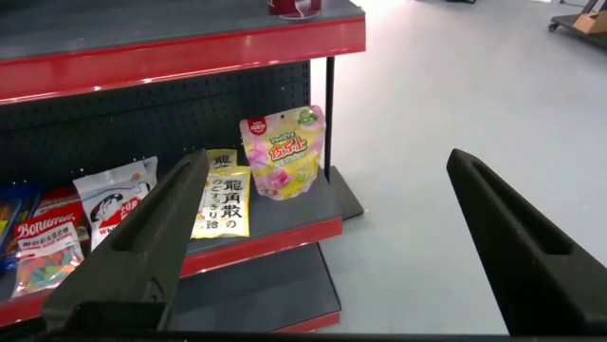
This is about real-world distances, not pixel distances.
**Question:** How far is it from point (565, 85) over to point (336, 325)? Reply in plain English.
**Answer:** The distance is about 2.20 m.

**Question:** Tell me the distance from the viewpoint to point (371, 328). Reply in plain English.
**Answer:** 1.02 m from the camera.

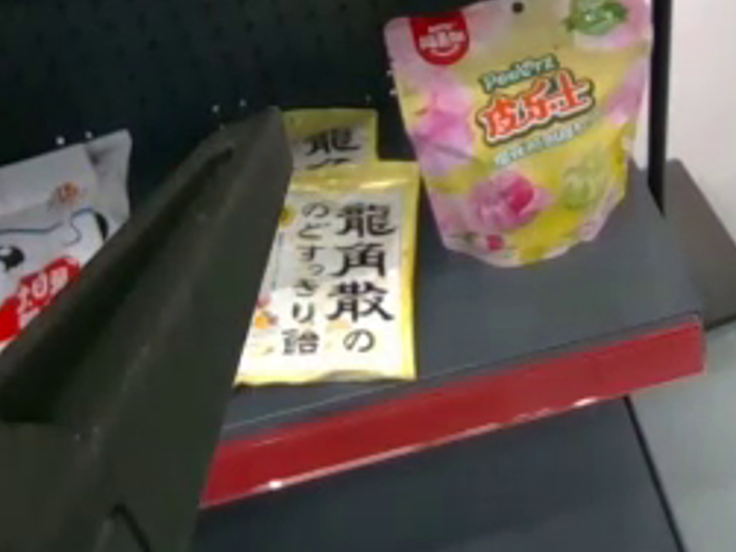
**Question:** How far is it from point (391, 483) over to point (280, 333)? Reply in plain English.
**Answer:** The distance is about 0.44 m.

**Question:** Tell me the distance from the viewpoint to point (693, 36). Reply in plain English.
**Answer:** 1.58 m from the camera.

